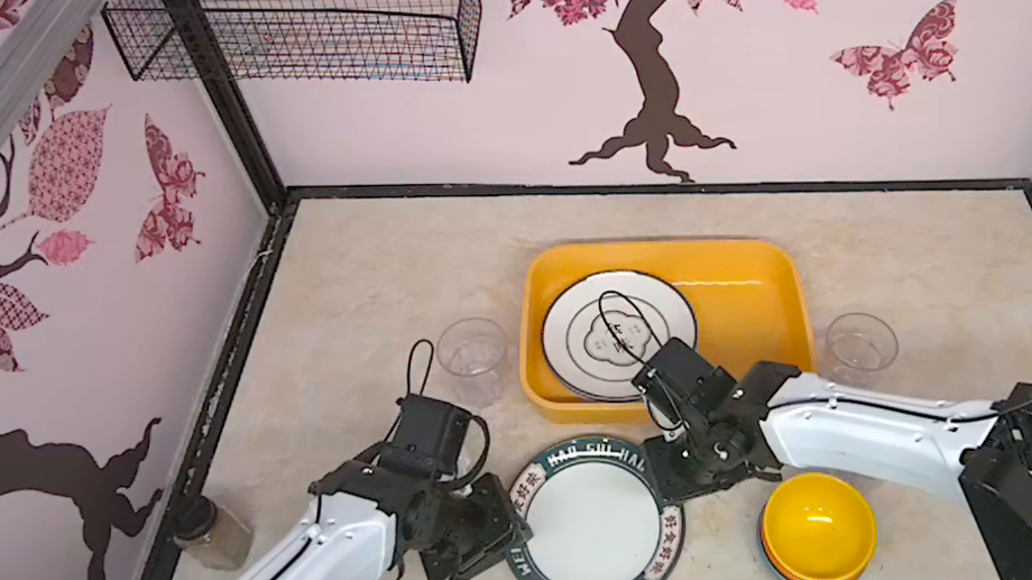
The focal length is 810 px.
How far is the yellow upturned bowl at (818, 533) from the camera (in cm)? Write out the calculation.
Edge pixels: (759, 533), (877, 533)
Physical size ~ 12.0 cm
Apparent size = 877 - 759 = 118 px
Distance from the camera = focal length * physical size / apparent size = 810 * 12.0 / 118 = 82.4 cm
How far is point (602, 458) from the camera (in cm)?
94.4
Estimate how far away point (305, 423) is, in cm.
100.4
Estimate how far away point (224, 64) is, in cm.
108.0
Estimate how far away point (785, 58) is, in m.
1.13
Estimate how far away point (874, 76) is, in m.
1.15
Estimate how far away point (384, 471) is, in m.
0.66
